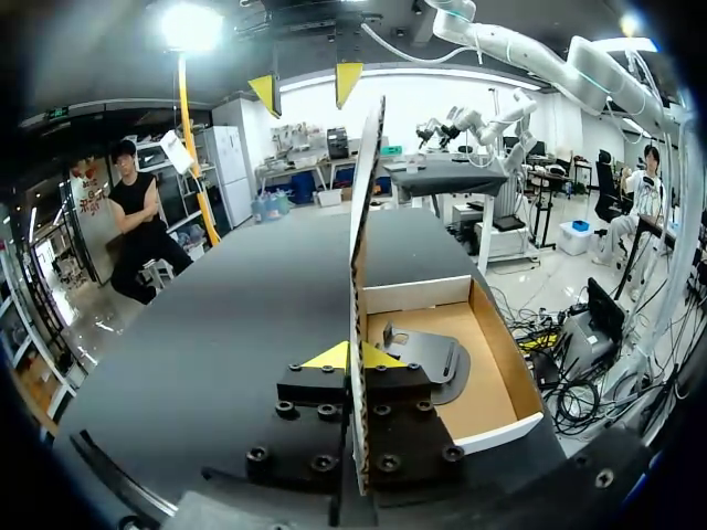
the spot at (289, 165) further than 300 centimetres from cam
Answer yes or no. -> Yes
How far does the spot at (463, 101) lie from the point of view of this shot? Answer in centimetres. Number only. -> 366.6
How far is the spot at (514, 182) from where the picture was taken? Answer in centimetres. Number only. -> 153.5
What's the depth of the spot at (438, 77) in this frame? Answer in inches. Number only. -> 138.1
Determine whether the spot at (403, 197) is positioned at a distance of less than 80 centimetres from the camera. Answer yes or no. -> No
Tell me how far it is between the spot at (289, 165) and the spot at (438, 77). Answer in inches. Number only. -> 143.0
